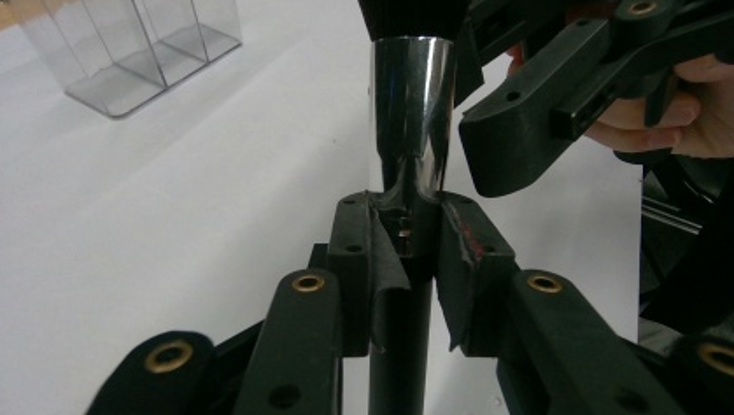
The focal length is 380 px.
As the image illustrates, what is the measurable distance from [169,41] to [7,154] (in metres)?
0.121

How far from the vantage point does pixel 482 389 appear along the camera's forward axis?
16.9 cm

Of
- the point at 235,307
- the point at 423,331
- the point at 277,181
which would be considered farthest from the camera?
the point at 277,181

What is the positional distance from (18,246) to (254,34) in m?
0.240

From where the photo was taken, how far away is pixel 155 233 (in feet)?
0.671

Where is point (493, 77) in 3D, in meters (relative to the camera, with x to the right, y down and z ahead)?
(0.107, -0.110, 0.323)

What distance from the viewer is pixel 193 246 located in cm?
20.2

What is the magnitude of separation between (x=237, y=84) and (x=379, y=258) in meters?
0.257

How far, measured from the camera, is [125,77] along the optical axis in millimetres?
244

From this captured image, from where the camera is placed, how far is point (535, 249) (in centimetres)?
21.9

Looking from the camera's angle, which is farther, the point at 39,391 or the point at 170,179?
the point at 170,179

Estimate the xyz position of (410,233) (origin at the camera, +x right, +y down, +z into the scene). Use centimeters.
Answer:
(1.0, 0.6, 8.6)

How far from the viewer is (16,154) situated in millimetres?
231

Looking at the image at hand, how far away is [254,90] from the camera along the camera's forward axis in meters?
0.288

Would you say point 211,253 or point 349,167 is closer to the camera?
point 211,253

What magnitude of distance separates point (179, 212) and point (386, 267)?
17.7 centimetres

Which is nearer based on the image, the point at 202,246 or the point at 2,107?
the point at 202,246

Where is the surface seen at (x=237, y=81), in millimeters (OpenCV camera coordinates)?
(-100, -98, 293)

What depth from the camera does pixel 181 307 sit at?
181mm

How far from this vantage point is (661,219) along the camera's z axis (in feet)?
3.350

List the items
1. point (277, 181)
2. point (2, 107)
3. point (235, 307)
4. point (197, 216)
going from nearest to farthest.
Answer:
point (235, 307), point (197, 216), point (277, 181), point (2, 107)

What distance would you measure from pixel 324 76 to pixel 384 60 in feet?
0.785

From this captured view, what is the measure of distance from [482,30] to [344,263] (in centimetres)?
10.4
